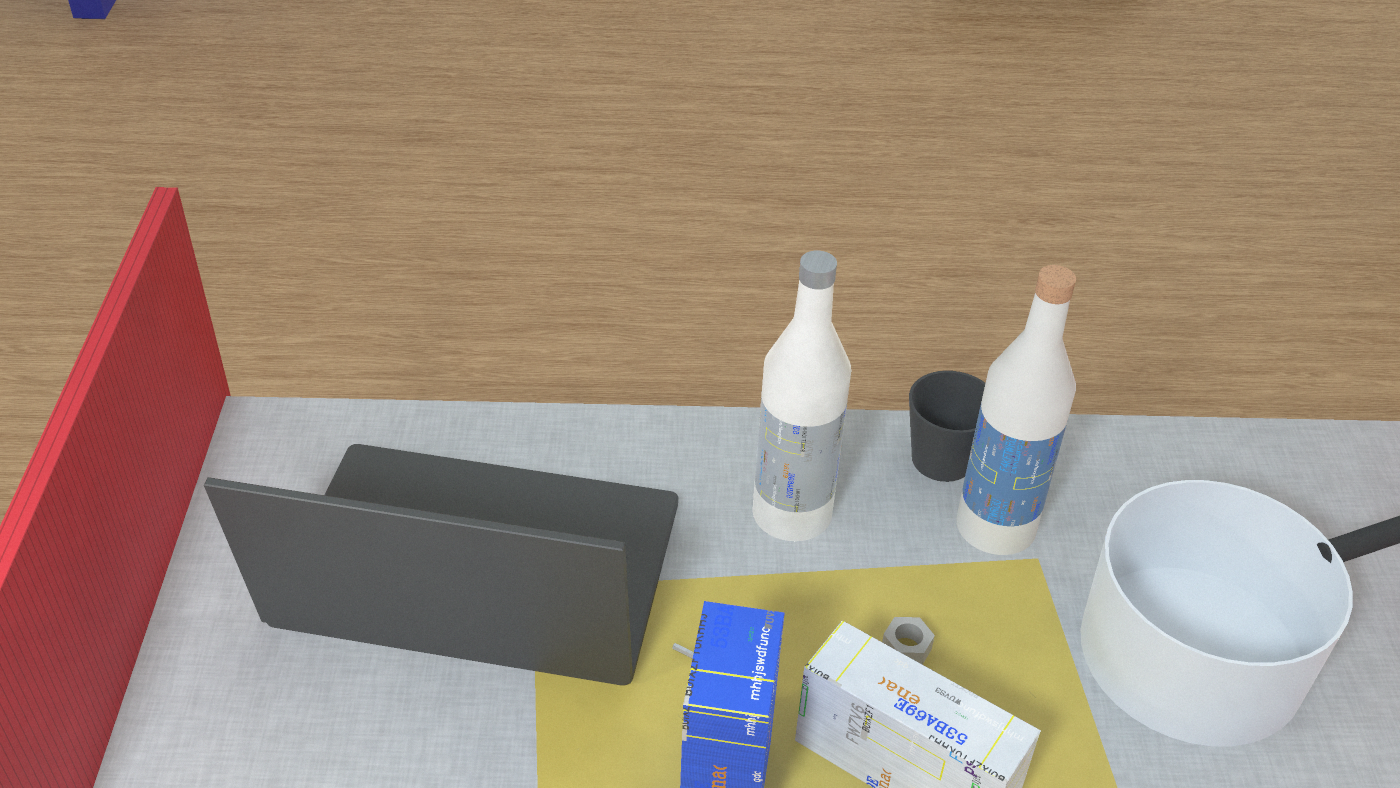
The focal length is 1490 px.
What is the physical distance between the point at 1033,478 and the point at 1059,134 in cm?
186.4

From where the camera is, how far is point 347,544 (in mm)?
1169

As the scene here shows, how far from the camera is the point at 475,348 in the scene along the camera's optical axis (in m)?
2.50

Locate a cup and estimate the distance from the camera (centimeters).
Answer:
[947, 410], 147.6 centimeters

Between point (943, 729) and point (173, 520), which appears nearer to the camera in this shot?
point (943, 729)

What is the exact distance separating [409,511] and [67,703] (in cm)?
29.8

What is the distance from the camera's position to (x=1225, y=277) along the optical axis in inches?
106.30

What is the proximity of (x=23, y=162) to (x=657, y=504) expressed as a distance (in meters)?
1.99

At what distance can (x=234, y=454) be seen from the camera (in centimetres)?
145.4

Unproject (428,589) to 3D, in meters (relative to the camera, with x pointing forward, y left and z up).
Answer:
(1.200, 0.219, -0.157)

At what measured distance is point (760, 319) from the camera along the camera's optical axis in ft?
8.45

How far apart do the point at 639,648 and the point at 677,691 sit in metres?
0.05

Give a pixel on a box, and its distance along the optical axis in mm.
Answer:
[905, 721], 1128 mm

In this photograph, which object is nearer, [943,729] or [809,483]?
[943,729]

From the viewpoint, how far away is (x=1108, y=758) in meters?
1.23

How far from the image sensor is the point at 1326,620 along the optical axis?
1.26 m

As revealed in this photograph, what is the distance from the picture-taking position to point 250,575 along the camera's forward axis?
4.052ft

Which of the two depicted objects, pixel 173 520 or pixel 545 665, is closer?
pixel 545 665

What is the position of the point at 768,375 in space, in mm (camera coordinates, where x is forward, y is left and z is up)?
(1281, -59, 16)
